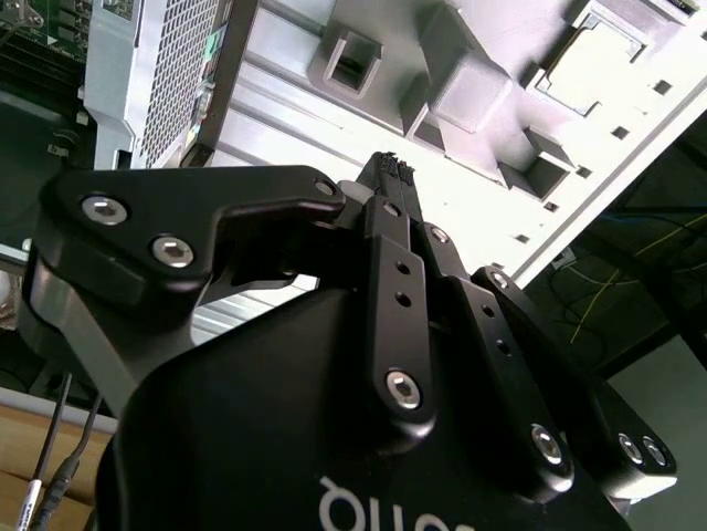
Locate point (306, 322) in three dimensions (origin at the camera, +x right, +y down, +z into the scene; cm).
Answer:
(-0.8, 1.1, 8.3)

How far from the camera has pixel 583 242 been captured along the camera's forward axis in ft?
4.55

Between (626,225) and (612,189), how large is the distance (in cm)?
114.5

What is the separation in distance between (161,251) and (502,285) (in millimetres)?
96

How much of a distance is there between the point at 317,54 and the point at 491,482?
312mm

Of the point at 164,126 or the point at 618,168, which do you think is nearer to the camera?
the point at 164,126

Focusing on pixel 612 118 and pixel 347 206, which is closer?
pixel 347 206

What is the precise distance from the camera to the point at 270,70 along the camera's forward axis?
0.33 meters

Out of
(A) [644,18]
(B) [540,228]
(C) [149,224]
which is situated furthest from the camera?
(B) [540,228]

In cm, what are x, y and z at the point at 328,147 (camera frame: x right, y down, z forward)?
(-1.9, -9.7, 36.7)

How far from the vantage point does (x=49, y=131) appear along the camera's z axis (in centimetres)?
32.0

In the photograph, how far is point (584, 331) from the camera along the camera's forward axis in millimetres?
1661

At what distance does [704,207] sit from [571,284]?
0.53 meters

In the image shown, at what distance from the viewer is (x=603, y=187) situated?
38.2cm

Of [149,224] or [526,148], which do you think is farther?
[526,148]

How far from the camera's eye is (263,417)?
0.06 meters

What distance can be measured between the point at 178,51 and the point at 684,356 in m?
1.89

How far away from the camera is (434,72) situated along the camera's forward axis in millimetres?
235

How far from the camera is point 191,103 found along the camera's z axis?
0.28 meters

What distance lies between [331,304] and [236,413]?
3.4 cm

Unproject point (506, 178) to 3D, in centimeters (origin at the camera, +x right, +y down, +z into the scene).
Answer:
(12.2, -6.7, 34.5)

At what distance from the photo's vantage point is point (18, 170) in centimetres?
27.8

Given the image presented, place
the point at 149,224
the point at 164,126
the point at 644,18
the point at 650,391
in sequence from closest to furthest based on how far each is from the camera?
the point at 149,224 → the point at 164,126 → the point at 644,18 → the point at 650,391
